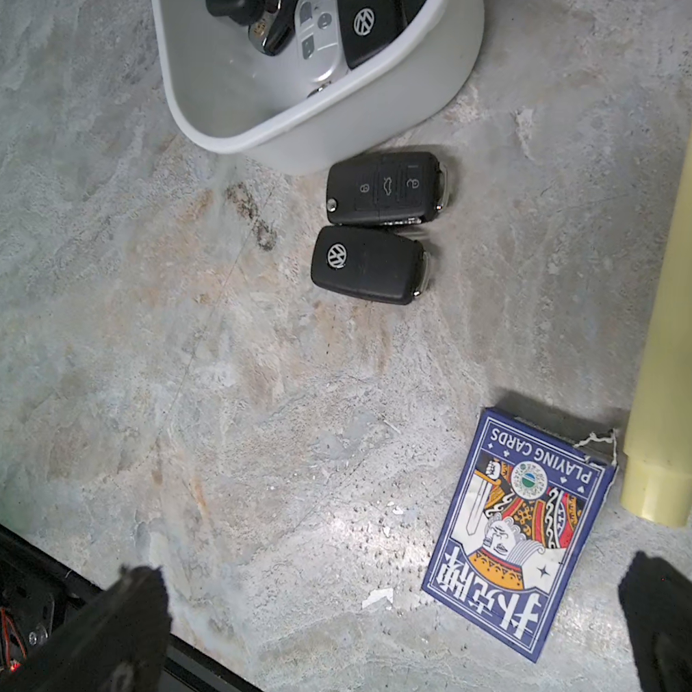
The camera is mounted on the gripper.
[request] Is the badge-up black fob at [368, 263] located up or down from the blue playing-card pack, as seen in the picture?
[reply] up
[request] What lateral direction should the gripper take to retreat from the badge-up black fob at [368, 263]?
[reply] right
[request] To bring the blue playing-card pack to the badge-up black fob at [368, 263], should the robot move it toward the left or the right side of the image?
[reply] left
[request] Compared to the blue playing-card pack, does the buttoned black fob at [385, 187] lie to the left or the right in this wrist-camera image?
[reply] left
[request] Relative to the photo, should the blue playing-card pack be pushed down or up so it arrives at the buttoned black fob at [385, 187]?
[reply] up
